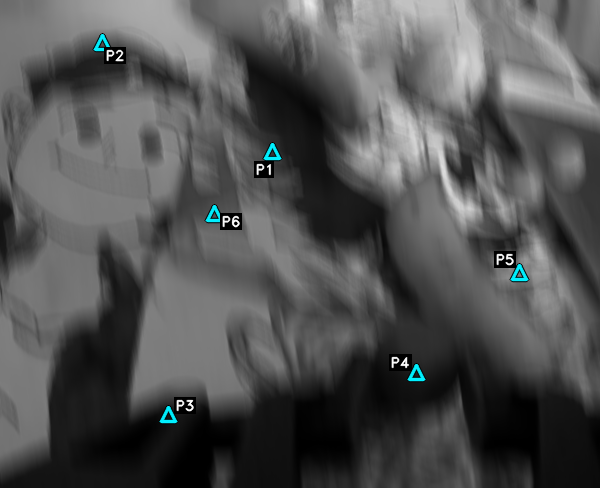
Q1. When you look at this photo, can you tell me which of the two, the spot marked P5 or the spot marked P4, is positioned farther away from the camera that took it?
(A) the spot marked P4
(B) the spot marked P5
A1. (B) the spot marked P5

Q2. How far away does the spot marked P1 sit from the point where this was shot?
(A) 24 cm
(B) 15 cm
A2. (A) 24 cm

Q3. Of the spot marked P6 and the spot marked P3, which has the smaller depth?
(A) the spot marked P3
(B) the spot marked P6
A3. (A) the spot marked P3

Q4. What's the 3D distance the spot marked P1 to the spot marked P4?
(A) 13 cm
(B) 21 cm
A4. (A) 13 cm

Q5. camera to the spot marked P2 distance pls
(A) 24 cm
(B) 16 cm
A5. (A) 24 cm

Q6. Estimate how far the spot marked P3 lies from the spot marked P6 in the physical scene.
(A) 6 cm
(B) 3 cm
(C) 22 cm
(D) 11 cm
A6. (D) 11 cm

